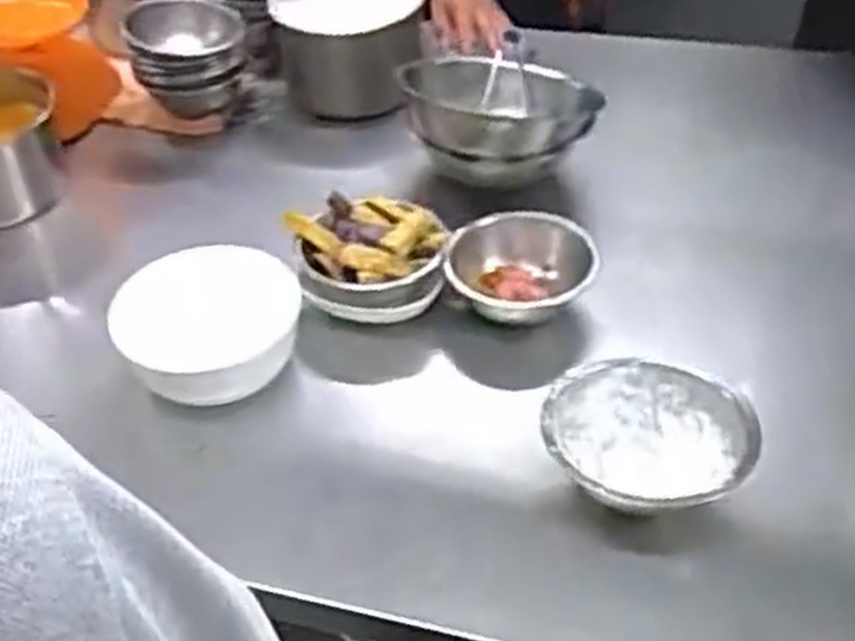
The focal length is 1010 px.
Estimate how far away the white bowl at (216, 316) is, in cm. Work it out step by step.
Endpoints: (107, 324), (299, 324)
Real size ≈ 19.0 cm
Size in pixels = 299 - 107 = 192 px
Depth = focal length · real size / size in pixels = 1010 · 19.0 / 192 = 99.9 cm
